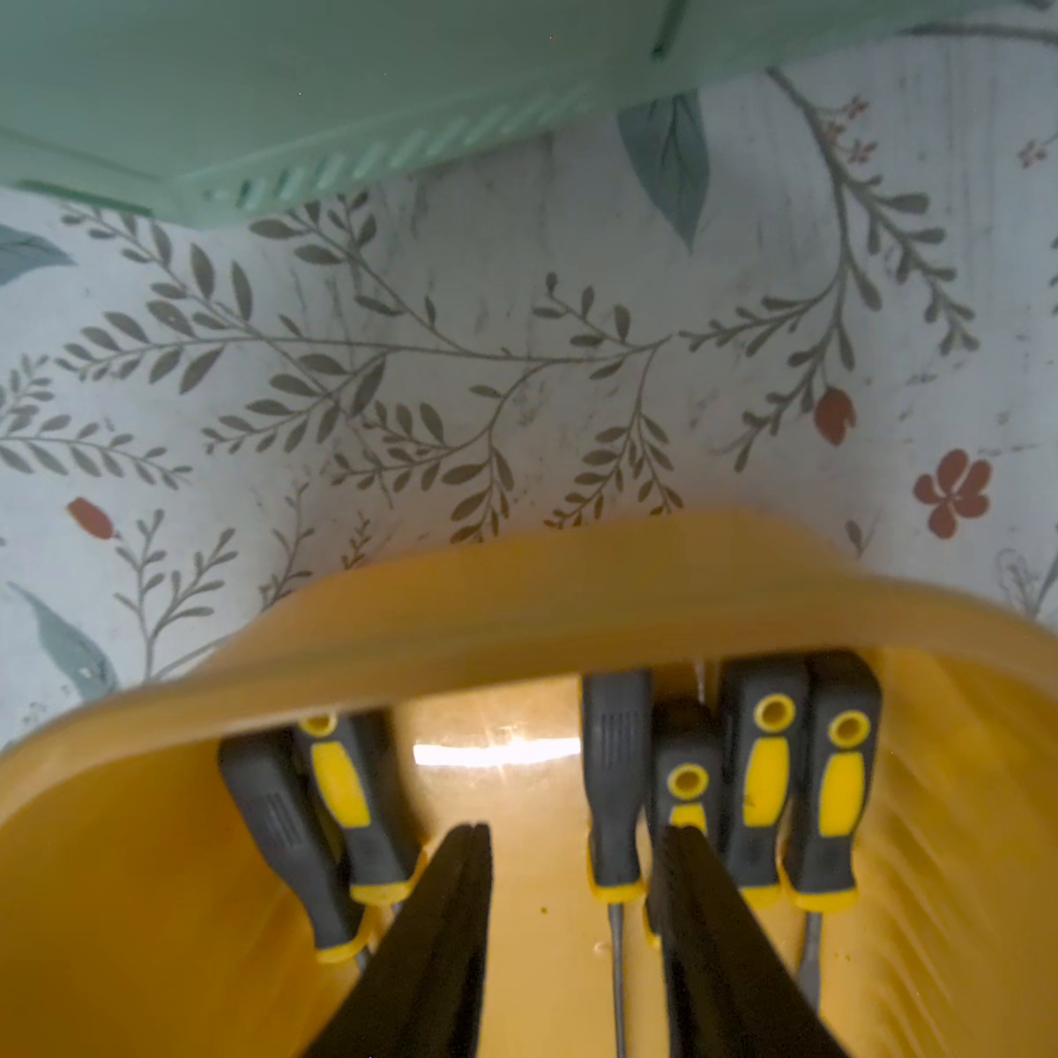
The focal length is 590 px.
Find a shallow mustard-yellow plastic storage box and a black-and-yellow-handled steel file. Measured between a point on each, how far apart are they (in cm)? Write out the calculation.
Shallow mustard-yellow plastic storage box: at (98, 927), depth ≈ 9.8 cm
Black-and-yellow-handled steel file: at (257, 765), depth ≈ 12.1 cm
Offset across the image ≈ 2.1 cm
Depth offset = 12.1 - 9.8 = 2.3 cm
Distance = sqrt(offset across the image^2 + depth offset^2) = sqrt(2.1^2 + 2.3^2) = 3.1 cm
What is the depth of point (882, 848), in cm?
14.4
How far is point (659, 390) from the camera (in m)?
0.120
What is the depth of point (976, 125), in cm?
10.7
